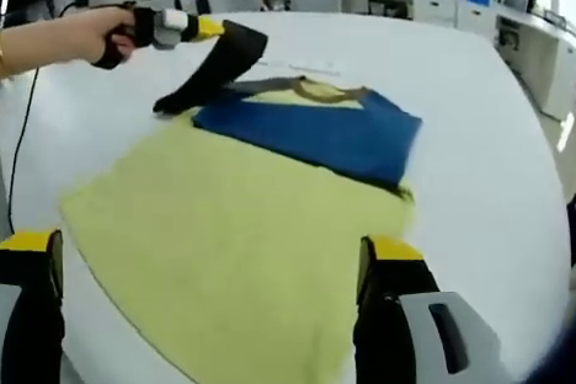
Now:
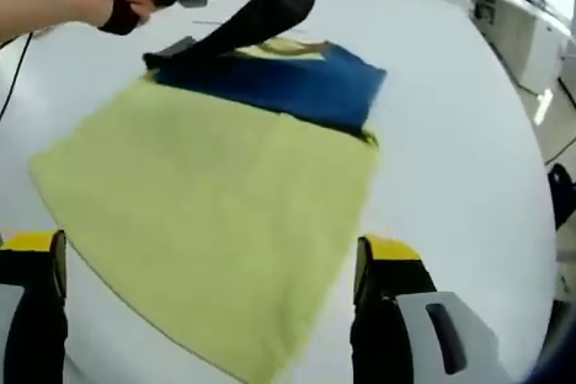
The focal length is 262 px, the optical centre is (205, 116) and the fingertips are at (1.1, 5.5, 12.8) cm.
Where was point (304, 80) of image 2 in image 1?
[340, 130]
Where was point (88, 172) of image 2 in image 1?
[119, 213]
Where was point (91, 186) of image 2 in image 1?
[122, 227]
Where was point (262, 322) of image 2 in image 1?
[288, 370]
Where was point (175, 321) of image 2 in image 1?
[196, 364]
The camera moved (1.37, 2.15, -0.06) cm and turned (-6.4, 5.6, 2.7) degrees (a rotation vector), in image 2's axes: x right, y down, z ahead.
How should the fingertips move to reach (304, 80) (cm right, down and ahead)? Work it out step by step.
Match in image 1: (340, 130)
Lens distortion: too large to triangulate
Depth: about 31.6 cm
Right of the camera: about 12.7 cm
Down from the camera: about -4.5 cm
Offset = (right, down, depth) - fingertips = (12.7, -4.5, 31.6) - (1.1, 5.5, 12.8) = (11.6, -10.0, 18.8) cm
Is that point where the fingertips would close? no
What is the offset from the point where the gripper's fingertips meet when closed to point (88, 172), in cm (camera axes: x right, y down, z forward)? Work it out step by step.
Match in image 1: (119, 213)
Lens distortion: too large to triangulate
Depth: about 26.8 cm
Right of the camera: about -13.2 cm
Down from the camera: about 6.4 cm
Offset = (right, down, depth) - fingertips = (-13.2, 6.4, 26.8) - (1.1, 5.5, 12.8) = (-14.3, 0.9, 14.0) cm
Is that point where the fingertips would close? no
